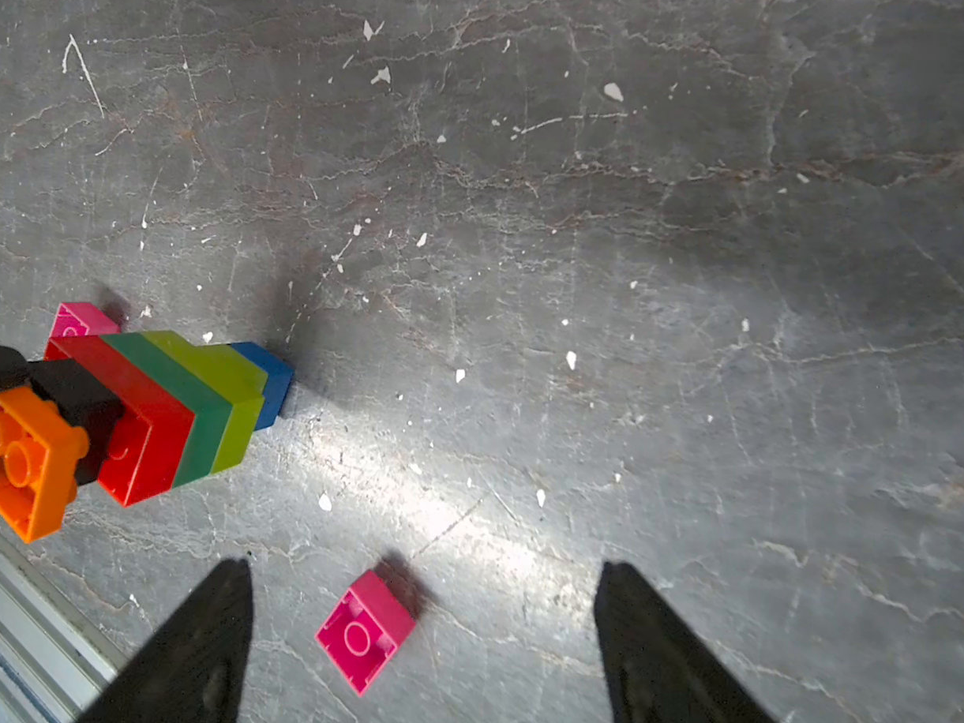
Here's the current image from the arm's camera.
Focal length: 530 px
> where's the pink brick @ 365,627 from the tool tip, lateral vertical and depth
Left: 1.2 in / down: 5.6 in / forward: 3.3 in.
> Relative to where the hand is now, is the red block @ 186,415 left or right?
Left.
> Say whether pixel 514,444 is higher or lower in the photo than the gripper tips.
Higher.
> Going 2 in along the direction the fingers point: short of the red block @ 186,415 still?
Yes.
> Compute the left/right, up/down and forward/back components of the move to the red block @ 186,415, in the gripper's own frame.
Left: 3.7 in / down: 1.7 in / forward: 3.7 in.
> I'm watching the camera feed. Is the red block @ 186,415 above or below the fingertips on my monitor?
Above.
